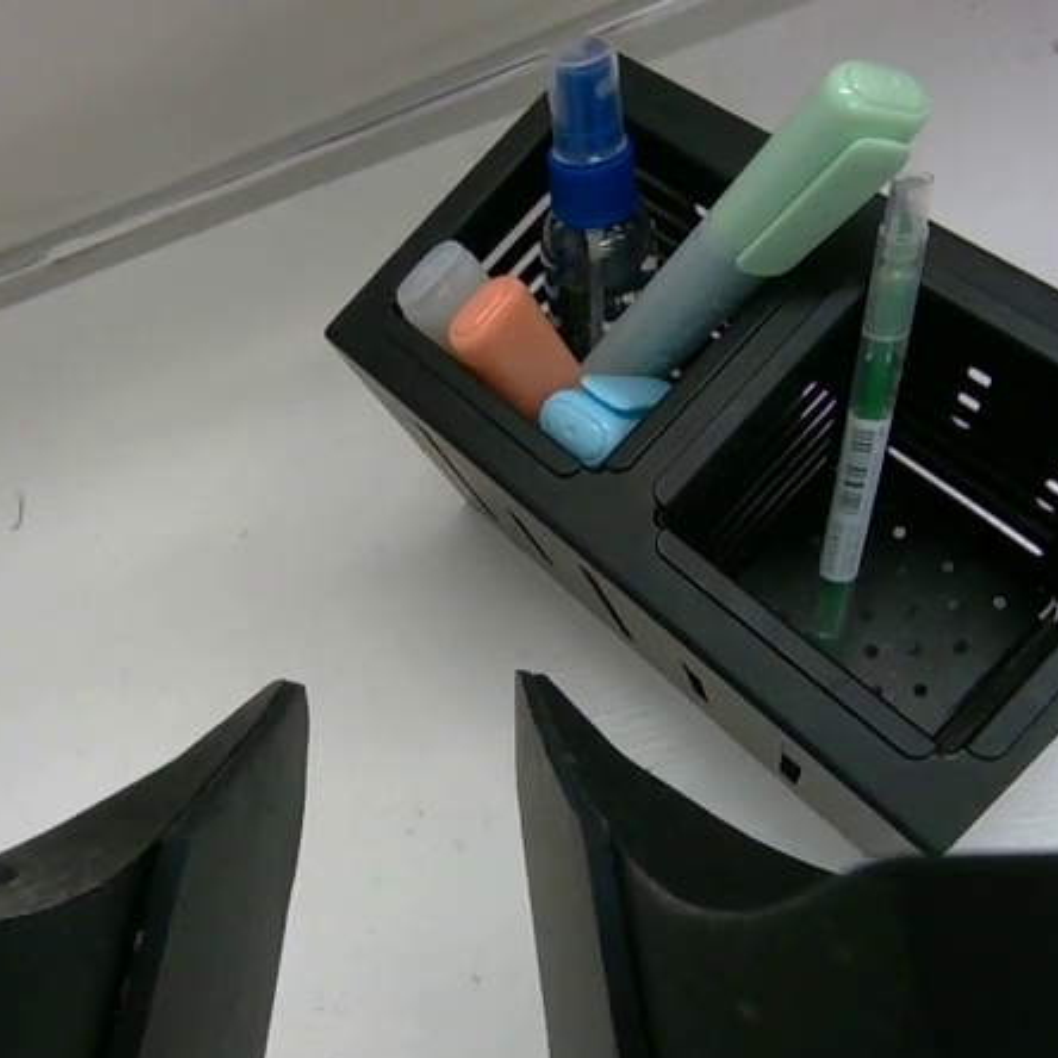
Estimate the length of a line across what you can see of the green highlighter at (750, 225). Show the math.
Actual size ≈ 2.2 cm
Edges: (720, 198), (794, 266)
Size in the image = √((794 − 720)² + (266 − 198)²) = 100 px
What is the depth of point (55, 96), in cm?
42.6
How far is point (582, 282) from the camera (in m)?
0.256
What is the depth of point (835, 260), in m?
0.204
